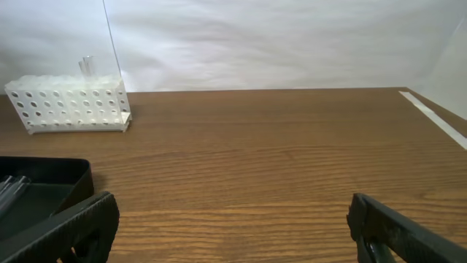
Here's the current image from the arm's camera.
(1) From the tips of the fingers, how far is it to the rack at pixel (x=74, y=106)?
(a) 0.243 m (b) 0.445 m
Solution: (b)
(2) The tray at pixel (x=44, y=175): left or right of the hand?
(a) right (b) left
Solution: (b)
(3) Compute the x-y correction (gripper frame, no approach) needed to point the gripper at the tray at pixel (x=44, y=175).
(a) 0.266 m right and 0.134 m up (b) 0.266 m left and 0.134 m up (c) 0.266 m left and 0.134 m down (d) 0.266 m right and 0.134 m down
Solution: (c)
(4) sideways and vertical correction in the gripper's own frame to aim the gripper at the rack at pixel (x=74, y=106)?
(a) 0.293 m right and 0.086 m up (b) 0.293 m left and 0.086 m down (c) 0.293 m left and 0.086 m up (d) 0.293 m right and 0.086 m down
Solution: (b)
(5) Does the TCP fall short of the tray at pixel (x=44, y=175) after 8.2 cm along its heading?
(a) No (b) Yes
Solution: (b)
